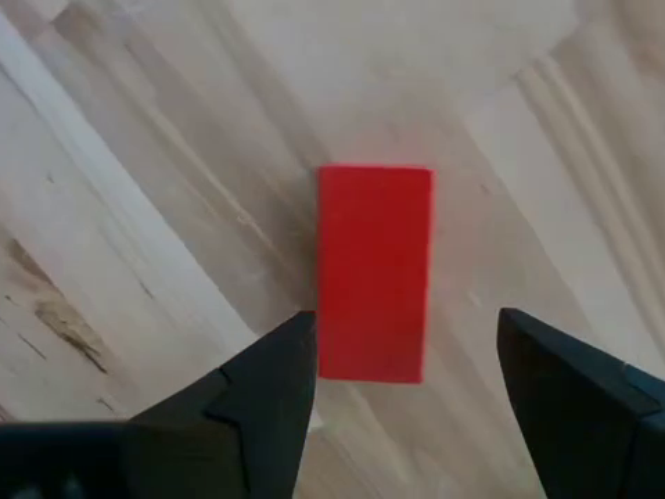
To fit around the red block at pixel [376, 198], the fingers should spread 1.2 inches.
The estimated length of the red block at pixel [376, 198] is 2.4 inches.
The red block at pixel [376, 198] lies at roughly 4.7 inches from the camera.
